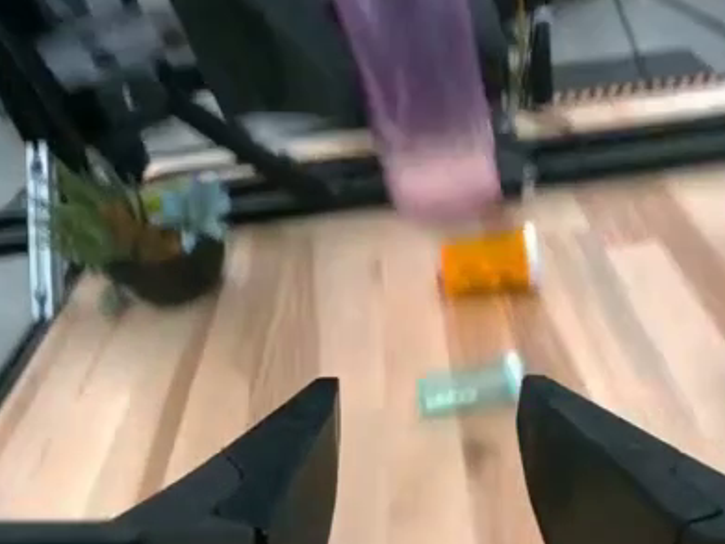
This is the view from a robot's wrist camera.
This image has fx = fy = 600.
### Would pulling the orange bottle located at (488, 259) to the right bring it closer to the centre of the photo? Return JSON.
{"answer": "no"}

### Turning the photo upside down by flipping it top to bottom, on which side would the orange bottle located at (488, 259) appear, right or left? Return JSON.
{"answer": "right"}

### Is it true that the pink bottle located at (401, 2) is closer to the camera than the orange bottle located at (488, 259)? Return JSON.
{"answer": "yes"}

